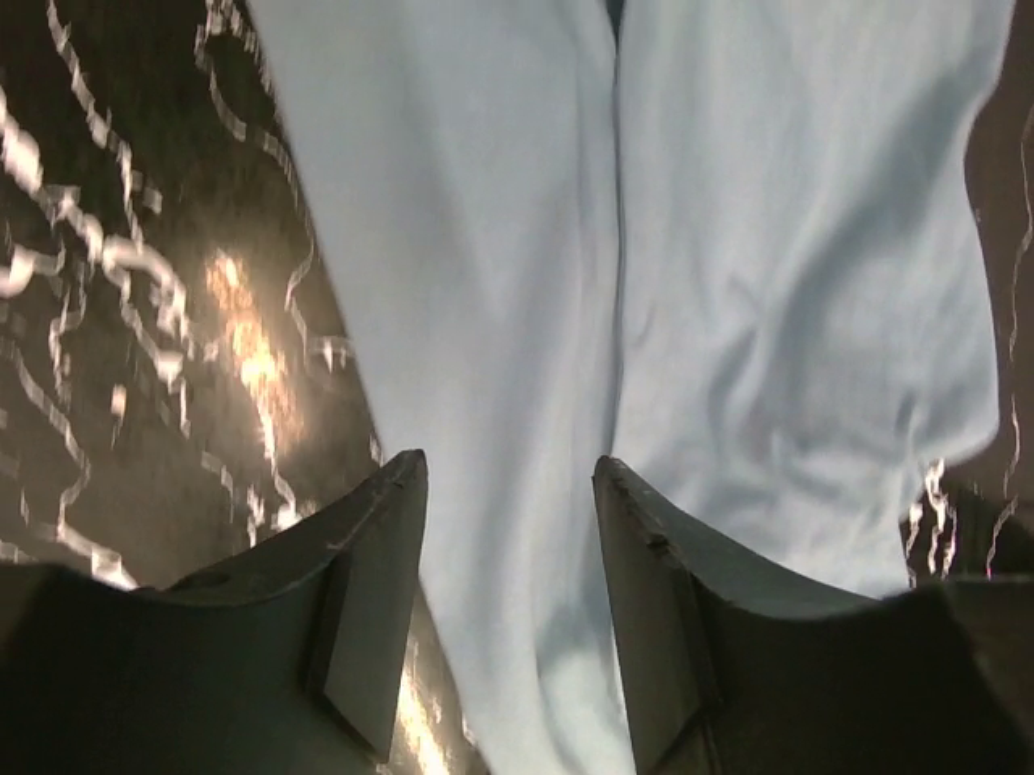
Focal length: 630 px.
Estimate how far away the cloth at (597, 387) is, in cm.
22.8
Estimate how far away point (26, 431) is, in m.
0.206
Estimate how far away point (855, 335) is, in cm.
23.9
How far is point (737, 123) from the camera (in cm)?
21.0
